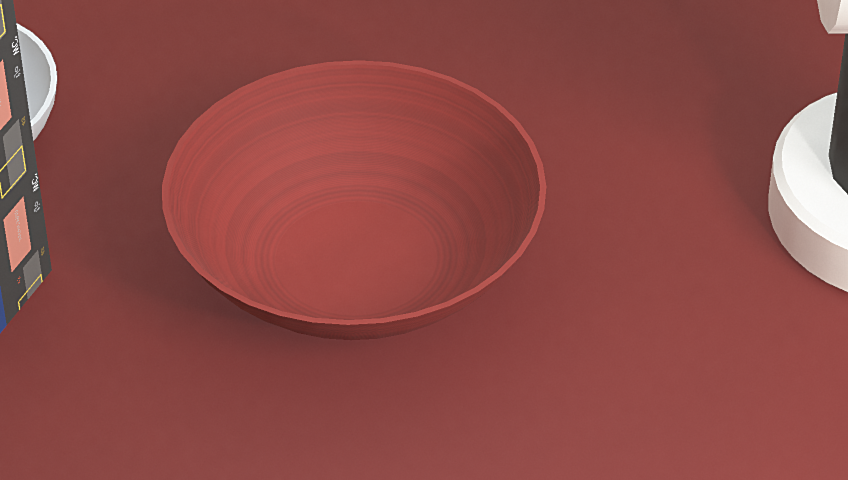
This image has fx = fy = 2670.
So how far is the point at (280, 162) from the bowl @ (354, 197)? Answer in a sentence.
The point at (280, 162) and the bowl @ (354, 197) sit about 0.04 m from each other.
What distance is there between the point at (483, 134) and the point at (434, 73)? Answer in a sentence.
The segment joining the point at (483, 134) and the point at (434, 73) has a length of 0.04 m.
I want to know how far the bowl @ (354, 197) is from the camera. Answer in a sentence.
The picture puts the bowl @ (354, 197) at a depth of 1.34 m.
Quick one: depth of the point at (743, 142)? Answer in a sentence.
Measured from the camera, the point at (743, 142) is 1.38 m away.
How far into the scene is the point at (366, 141), counting from the camera? Answer in a sentence.
The picture puts the point at (366, 141) at a depth of 1.35 m.
From the camera, how far is the point at (434, 73)? Answer in a sentence.
In camera coordinates, the point at (434, 73) has a depth of 1.34 m.
What's the distance to the point at (224, 451) from the camera position? Answer in a sentence.
From the lens, the point at (224, 451) is about 1.23 m away.
